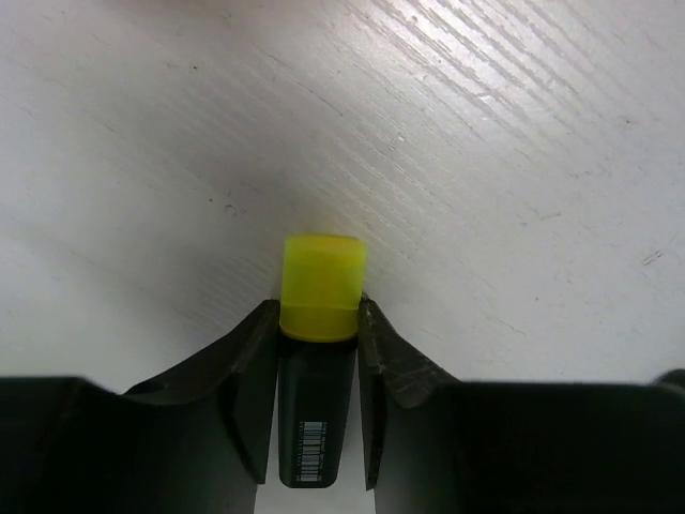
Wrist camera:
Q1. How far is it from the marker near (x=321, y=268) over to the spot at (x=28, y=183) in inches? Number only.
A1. 3.8

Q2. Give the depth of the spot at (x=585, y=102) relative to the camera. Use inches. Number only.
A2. 4.7

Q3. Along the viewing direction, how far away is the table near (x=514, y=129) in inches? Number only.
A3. 4.8

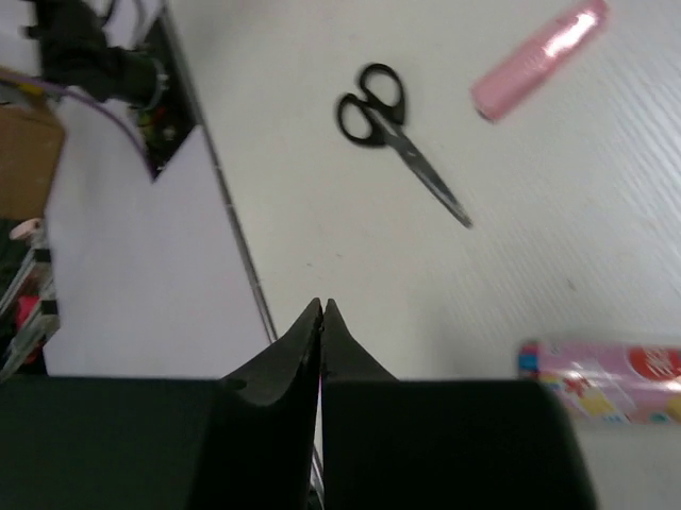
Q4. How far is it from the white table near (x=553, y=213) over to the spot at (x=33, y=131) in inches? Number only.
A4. 33.5

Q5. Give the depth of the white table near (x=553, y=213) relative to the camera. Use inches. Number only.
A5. 10.1

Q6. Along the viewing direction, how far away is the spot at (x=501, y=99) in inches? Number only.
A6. 10.6

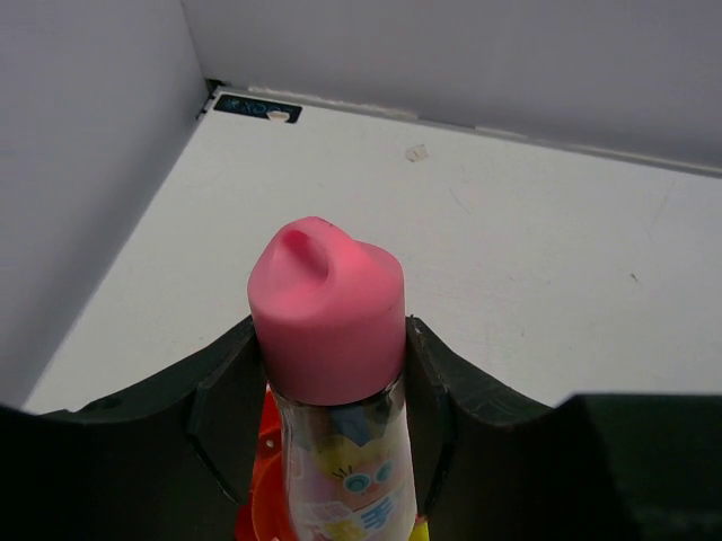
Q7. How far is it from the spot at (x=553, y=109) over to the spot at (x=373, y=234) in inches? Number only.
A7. 11.0

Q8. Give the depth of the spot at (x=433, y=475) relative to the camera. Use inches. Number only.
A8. 3.4

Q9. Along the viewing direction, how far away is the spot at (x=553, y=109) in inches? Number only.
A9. 20.8

